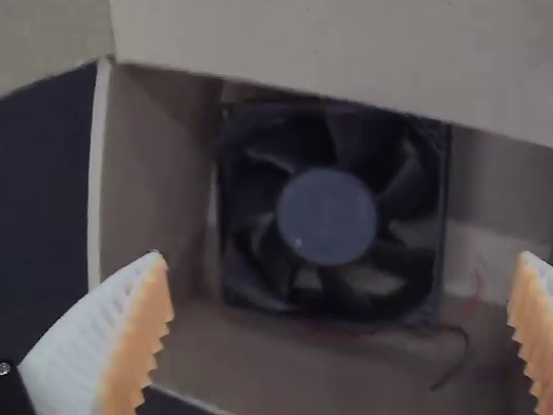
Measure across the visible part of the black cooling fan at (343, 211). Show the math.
Physical size ~ 9.7 cm
Endpoints: (221, 205), (444, 216)
Apparent size = sqrt((444 - 221)**2 + (216 - 205)**2) = 223 px
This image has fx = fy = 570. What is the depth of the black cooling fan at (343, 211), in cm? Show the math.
Depth = focal length * physical size / apparent size = 570 * 9.7 / 223 = 24.8 cm
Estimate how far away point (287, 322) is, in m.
0.27
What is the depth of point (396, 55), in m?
0.14
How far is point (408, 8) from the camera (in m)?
0.13
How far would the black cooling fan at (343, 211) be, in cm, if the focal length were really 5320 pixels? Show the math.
Depth = focal length * physical size / apparent size = 5320 * 9.7 / 223 = 231.4 cm
